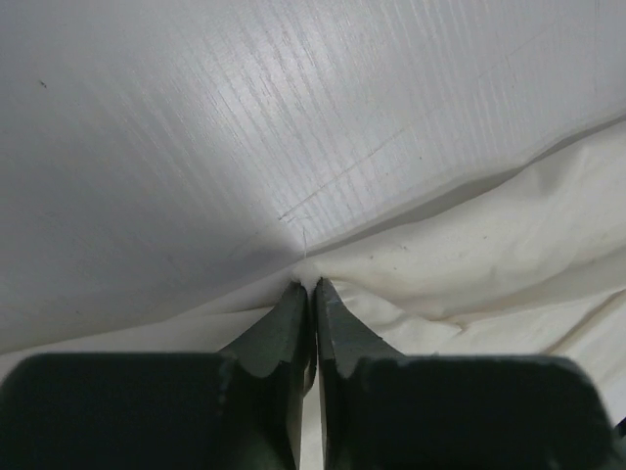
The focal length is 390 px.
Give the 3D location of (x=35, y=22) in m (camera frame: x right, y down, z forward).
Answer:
(-0.069, -0.054, 0.094)

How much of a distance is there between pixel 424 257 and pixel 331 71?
3.45 inches

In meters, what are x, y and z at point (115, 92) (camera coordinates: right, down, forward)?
(-0.056, -0.042, 0.107)

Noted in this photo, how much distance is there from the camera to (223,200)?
0.132 m

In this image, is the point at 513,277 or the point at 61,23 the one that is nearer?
the point at 61,23

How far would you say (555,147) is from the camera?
189 millimetres

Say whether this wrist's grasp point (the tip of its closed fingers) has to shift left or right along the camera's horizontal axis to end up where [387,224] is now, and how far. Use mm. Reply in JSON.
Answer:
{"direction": "right", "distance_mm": 33}

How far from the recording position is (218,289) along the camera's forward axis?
0.146 metres

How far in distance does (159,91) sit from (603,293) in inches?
11.38

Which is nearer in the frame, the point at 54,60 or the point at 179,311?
the point at 54,60

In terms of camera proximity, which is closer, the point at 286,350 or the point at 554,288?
the point at 286,350

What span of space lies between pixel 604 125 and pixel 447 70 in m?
0.113

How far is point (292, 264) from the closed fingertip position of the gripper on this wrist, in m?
0.011

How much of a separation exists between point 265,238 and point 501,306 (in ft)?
0.494

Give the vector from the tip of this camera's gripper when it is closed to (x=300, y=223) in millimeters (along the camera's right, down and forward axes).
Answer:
(-4, -24, -1)

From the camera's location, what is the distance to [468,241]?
0.178 metres

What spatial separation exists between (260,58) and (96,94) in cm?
4.8

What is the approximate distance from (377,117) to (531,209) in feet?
0.319

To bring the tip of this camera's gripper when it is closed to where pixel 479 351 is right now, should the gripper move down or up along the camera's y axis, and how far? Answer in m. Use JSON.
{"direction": "down", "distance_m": 0.049}

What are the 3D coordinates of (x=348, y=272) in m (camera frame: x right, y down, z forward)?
(0.014, 0.013, 0.159)

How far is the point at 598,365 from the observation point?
12.20 inches

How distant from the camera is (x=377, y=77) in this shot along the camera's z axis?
136 millimetres

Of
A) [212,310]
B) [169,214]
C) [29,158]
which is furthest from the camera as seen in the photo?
[212,310]

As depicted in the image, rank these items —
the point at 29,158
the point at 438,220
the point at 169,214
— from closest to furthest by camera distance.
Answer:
1. the point at 29,158
2. the point at 169,214
3. the point at 438,220

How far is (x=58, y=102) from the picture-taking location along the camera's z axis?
102 millimetres

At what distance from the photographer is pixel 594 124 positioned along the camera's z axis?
0.194 meters

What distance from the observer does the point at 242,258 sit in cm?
14.4
